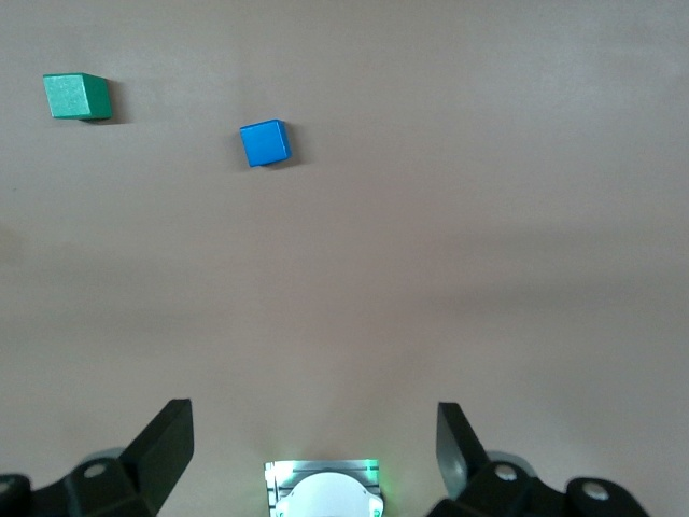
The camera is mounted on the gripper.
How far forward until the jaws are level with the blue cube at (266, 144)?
38.1 centimetres.
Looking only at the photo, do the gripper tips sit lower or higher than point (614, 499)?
Higher.
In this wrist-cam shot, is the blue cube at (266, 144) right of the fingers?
No.
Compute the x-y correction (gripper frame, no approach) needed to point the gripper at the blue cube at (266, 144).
Left 8.7 centimetres, up 16.2 centimetres.
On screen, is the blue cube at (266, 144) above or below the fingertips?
Above.
